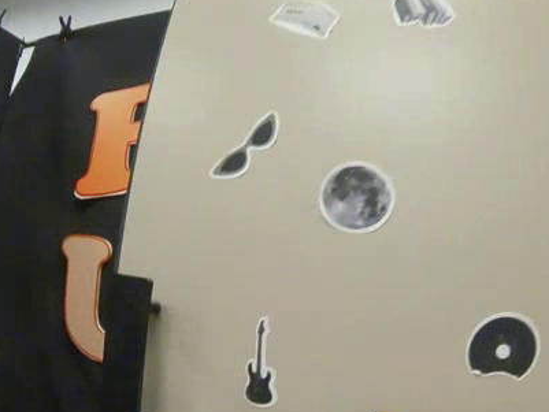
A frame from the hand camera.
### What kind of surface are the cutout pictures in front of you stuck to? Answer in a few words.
A plain beige, wall-like panel

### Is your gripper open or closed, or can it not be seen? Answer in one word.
Unseen

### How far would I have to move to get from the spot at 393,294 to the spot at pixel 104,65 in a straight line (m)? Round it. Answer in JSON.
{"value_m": 1.14}

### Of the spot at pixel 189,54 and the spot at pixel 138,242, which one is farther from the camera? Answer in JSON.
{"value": "spot at pixel 189,54"}

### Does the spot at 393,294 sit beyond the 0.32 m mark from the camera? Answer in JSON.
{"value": false}

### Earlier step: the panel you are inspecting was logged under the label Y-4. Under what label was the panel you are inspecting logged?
Label Y-4

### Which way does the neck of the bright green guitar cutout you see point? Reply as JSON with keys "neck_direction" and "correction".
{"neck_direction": "up", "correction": "the guitar cutout is black with a white border, not bright green"}

